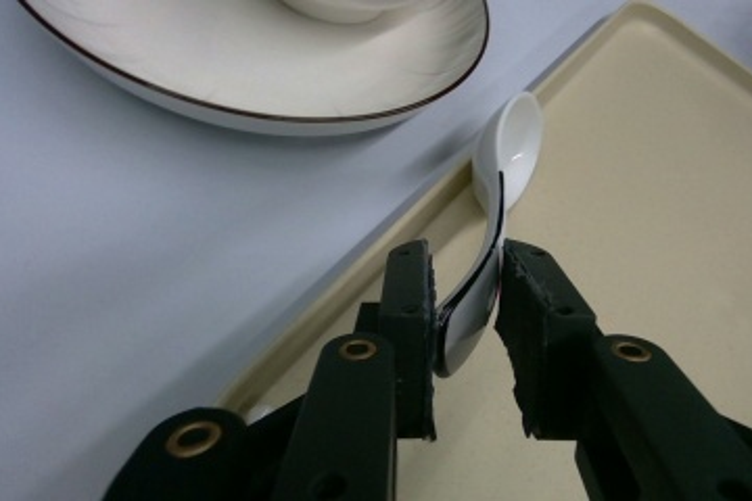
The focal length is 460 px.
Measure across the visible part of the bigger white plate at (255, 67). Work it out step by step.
True span ~ 12.9 cm
Edge pixels: (92, 67), (473, 67)
Span in the image = 473 - 92 = 381 px
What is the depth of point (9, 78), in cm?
15.4
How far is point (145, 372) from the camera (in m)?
0.126
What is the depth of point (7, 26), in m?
0.163
